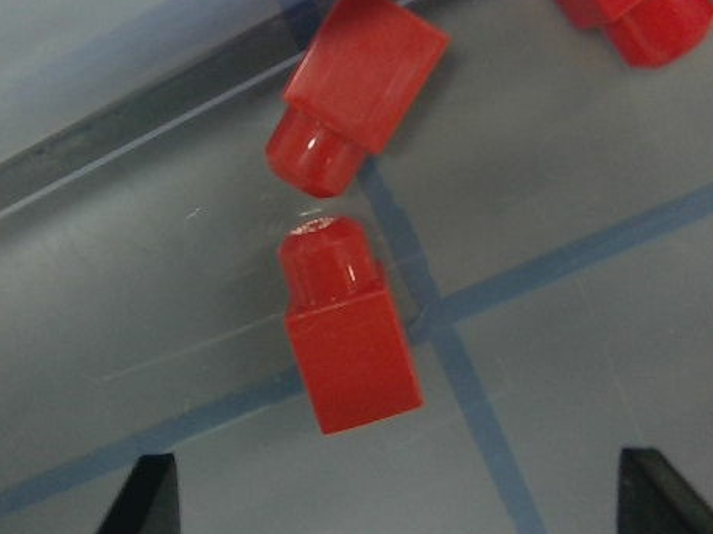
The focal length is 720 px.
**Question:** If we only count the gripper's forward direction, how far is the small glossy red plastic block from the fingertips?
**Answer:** approx. 0.043 meters

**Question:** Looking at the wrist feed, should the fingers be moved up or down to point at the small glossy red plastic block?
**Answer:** up

